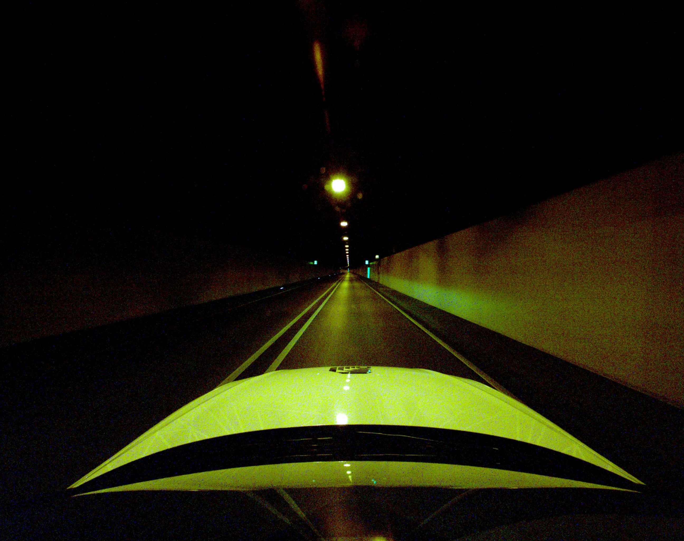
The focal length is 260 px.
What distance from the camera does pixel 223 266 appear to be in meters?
12.6

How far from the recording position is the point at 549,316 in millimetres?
4275

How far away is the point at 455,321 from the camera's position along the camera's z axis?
22.4 ft

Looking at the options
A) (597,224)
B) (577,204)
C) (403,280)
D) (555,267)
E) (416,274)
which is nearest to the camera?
(597,224)

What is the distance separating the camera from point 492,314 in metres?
5.96

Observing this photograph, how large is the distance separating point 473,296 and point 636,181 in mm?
4219

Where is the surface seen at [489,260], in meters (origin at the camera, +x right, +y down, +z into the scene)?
(3.44, -0.20, 6.17)

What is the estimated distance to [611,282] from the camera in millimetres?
3290

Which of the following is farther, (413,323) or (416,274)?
(416,274)

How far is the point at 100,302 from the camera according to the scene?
251 inches

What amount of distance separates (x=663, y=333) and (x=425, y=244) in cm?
880

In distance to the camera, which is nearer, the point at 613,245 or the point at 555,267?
the point at 613,245

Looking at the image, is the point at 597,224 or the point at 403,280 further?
the point at 403,280

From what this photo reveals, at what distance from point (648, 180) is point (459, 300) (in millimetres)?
5249

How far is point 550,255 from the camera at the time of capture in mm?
4282

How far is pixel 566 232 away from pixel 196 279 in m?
11.5

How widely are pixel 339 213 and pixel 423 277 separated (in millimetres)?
6525

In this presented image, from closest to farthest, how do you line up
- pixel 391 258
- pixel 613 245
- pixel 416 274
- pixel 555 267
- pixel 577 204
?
pixel 613 245 → pixel 577 204 → pixel 555 267 → pixel 416 274 → pixel 391 258

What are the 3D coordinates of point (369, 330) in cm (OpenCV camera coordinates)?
(56, 153, 642)

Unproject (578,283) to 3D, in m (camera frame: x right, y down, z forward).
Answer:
(3.39, 0.21, 3.75)

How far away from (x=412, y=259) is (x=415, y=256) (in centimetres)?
74

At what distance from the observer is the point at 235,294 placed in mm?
13893

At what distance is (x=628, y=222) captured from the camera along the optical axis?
3086mm
